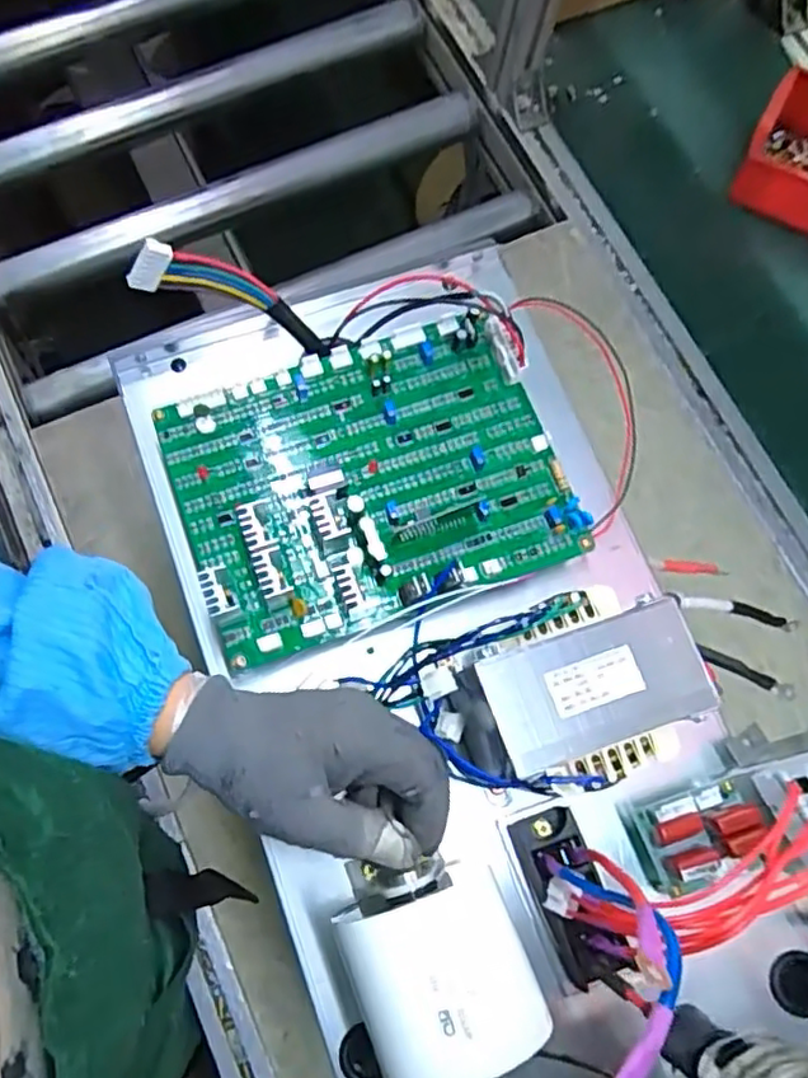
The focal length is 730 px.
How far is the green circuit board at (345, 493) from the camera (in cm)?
40.3
